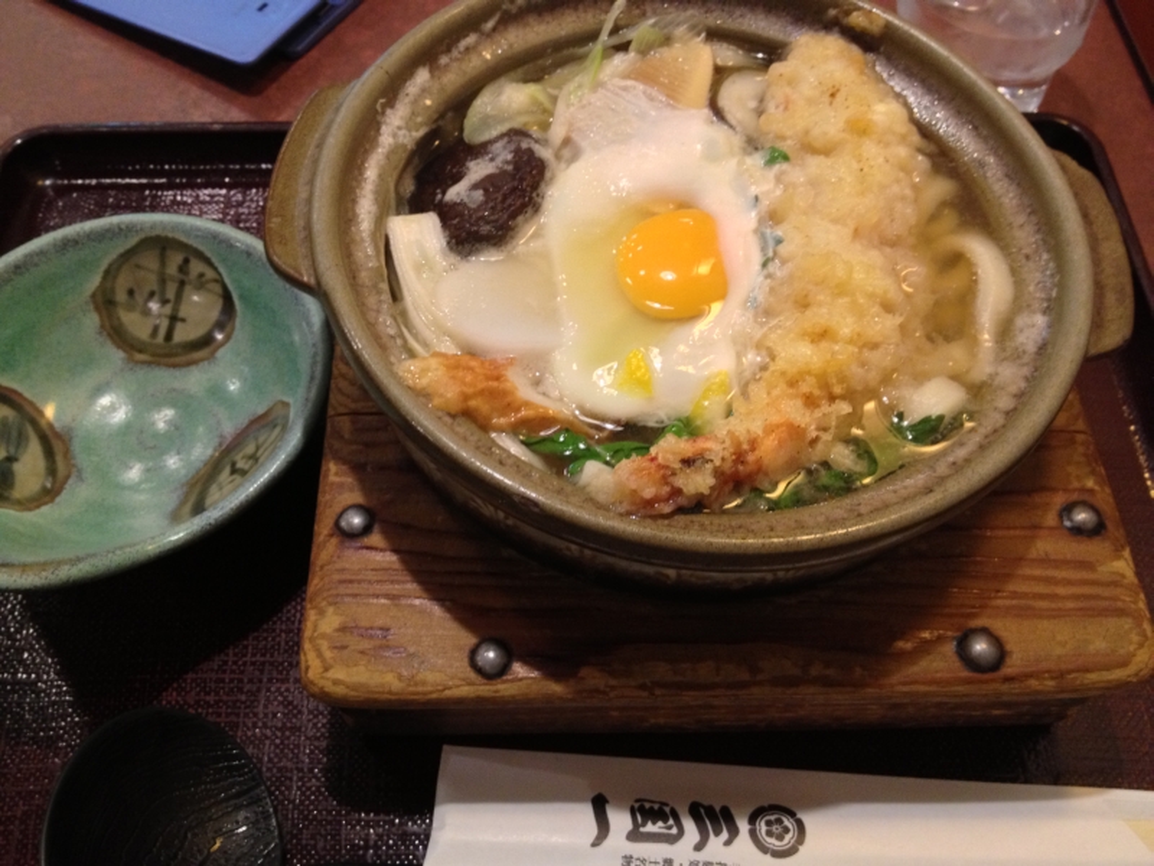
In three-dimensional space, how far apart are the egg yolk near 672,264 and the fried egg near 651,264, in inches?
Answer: 0.2 inches
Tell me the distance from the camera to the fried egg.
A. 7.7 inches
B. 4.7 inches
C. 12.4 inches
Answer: C.
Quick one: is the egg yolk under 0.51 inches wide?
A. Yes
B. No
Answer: B.
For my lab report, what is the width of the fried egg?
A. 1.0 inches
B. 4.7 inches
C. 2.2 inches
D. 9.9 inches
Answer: C.
